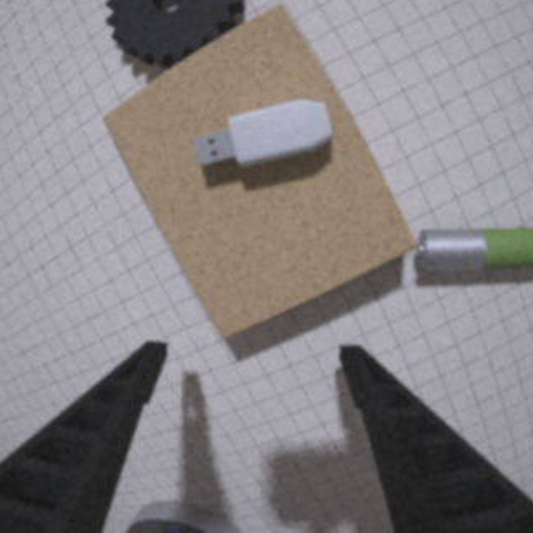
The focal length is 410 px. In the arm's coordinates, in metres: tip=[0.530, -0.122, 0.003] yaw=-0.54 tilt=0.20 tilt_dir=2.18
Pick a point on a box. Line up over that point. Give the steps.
Box: pixel (264, 210)
Going straight down, the gripper lands at: (267, 320)
Error right in the image ≈ 0.002 m
Error up in the image ≈ 0.045 m
Image right, in the arm's axes = (cos(yaw), sin(yaw)) = (cos(-0.54), sin(-0.54)) = (0.858, -0.514)
Image up, in the arm's axes = (-sin(yaw), cos(yaw)) = (0.514, 0.858)
Move = error right × image right + error up × image up = 0.002 × (0.858, -0.514) + 0.045 × (0.514, 0.858) = (0.025, 0.038) m
Goal = tip + move = (0.530, -0.122) + (0.025, 0.038) = (0.555, -0.084) m
Distance to move = √(0.025² + 0.038²) = 0.045 m
Lined up before the move (within 0.02 m)? 0.045 ≥ 0.02, so no
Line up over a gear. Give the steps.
Gear: pixel (186, 20)
Going straight down, the gripper lands at: (267, 320)
Error right in the image ≈ -0.029 m
Error up in the image ≈ 0.112 m
Image right, in the arm's axes = (cos(yaw), sin(yaw)) = (cos(-0.54), sin(-0.54)) = (0.858, -0.514)
Image up, in the arm's axes = (-sin(yaw), cos(yaw)) = (0.514, 0.858)
Move = error right × image right + error up × image up = -0.029 × (0.858, -0.514) + 0.112 × (0.514, 0.858) = (0.033, 0.111) m
Goal = tip + move = (0.530, -0.122) + (0.033, 0.111) = (0.563, -0.011) m
Distance to move = √(0.033² + 0.111²) = 0.116 m
Lined up before the move (within 0.02 m)? 0.116 ≥ 0.02, so no
